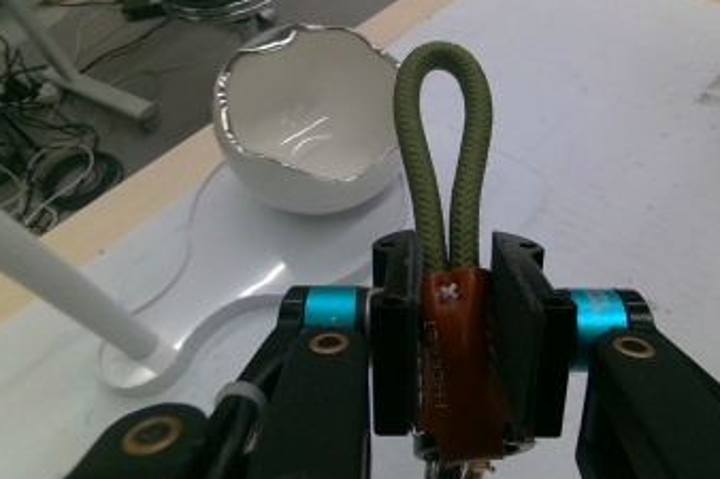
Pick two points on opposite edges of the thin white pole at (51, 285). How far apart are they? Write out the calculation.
True size ≈ 2.1 cm
Edge pixels: (41, 299), (68, 264)
Size in pixels = sqrt((68 - 41)^2 + (299 - 264)^2) = 44 px
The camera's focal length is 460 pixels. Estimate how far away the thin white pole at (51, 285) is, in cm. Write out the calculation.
Depth = focal length * true size / size in pixels = 460 * 2.1 / 44 = 22.0 cm
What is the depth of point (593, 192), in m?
0.354
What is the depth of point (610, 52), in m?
0.453
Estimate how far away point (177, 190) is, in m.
0.415
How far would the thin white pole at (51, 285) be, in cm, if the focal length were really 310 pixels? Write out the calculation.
Depth = focal length * true size / size in pixels = 310 * 2.1 / 44 = 14.8 cm
